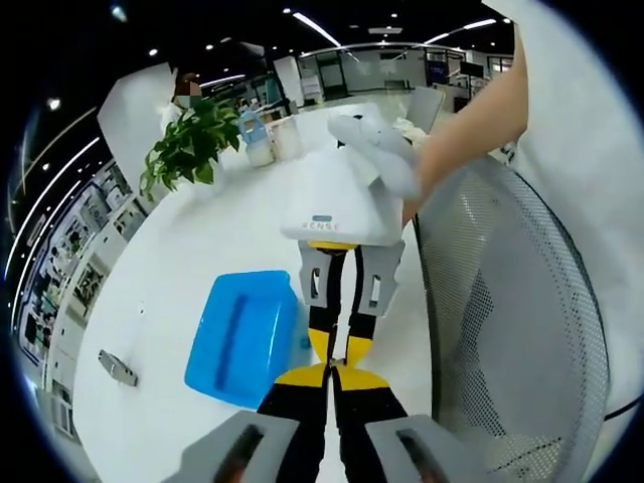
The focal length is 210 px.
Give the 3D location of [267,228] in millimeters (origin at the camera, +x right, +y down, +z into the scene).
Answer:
(-136, -64, 411)

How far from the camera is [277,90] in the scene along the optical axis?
1.354 meters

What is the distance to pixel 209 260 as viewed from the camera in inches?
15.43

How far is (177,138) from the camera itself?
0.392 metres

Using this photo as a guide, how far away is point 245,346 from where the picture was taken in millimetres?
253

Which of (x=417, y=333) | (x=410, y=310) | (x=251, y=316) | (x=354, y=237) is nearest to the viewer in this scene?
(x=354, y=237)

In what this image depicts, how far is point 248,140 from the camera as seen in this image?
1.892 feet

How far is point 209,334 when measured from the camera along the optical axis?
235mm

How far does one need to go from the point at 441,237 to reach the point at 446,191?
2.76 inches

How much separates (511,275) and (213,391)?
0.342m

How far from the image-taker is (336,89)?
4.061 metres

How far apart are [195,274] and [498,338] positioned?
0.507m

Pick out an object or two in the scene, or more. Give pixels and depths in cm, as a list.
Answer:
- container [242,338]: 26.1 cm

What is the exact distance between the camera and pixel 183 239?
0.478 meters

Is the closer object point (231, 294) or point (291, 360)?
point (291, 360)

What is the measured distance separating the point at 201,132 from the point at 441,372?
2.435ft

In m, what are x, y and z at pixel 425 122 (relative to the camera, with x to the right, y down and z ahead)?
(0.428, -0.653, 0.781)

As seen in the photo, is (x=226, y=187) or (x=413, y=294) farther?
(x=226, y=187)
